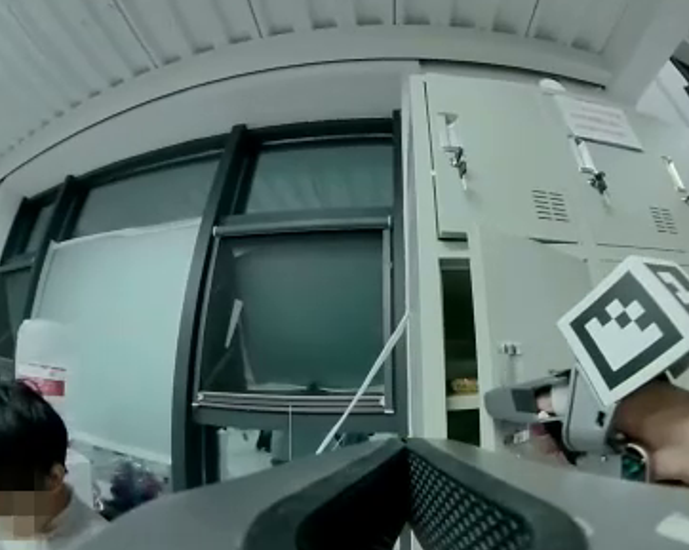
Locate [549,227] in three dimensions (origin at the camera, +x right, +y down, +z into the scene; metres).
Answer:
(0.334, -0.088, 0.399)

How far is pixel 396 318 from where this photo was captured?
3.763ft

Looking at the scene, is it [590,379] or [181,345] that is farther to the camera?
[181,345]

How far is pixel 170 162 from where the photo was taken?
6.231ft

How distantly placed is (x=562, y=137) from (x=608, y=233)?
0.234 meters

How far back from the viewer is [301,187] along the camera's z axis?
1.626 meters

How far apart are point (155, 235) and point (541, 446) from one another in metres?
1.987

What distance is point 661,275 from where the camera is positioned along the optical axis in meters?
0.102

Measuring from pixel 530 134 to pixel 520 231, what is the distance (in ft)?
0.812

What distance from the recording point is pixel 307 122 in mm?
1645

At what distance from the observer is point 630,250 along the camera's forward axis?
35.6cm

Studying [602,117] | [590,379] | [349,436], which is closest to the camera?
[590,379]

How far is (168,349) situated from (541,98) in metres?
1.725

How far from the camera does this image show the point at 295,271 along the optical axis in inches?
54.89

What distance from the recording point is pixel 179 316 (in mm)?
1389

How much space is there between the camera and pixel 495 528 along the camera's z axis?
0.160 ft

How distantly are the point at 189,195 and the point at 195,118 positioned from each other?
0.463 metres

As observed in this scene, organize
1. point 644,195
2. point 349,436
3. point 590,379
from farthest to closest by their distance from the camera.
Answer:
point 349,436
point 644,195
point 590,379

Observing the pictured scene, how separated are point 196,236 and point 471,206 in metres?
1.348

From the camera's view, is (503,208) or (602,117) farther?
(602,117)

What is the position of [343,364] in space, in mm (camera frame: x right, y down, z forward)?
(-12, 389, 1225)

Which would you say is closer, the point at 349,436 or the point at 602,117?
the point at 602,117

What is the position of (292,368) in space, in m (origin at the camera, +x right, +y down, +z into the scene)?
(-0.247, 0.417, 1.280)
